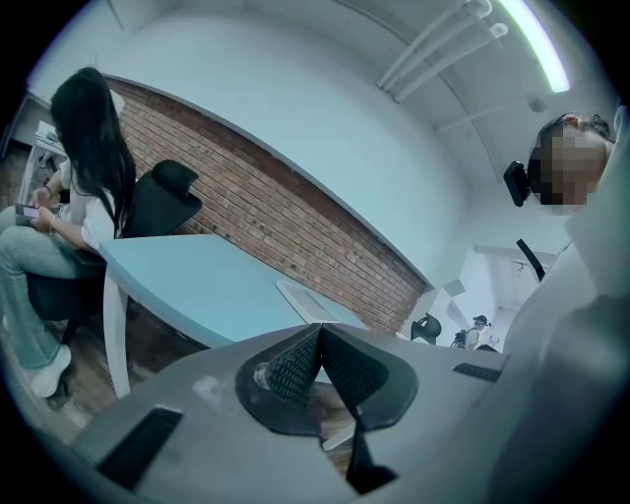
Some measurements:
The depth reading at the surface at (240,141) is 0.87 m.
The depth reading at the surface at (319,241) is 1.13 m.
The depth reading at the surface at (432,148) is 1.23 m.
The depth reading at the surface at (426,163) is 1.21 m.
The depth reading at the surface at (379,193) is 1.08 m.
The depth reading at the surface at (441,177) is 1.30 m.
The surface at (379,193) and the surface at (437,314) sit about 1.61 m from each other.
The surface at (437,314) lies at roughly 1.46 m from the camera.
